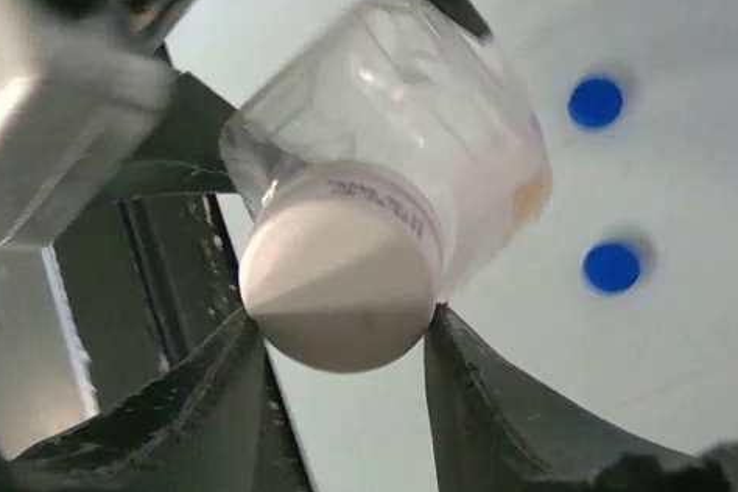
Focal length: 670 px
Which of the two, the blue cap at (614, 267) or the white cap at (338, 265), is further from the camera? the blue cap
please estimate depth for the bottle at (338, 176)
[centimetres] 13.4 centimetres
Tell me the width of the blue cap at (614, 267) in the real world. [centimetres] 3.1 centimetres
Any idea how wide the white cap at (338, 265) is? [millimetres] 38 millimetres
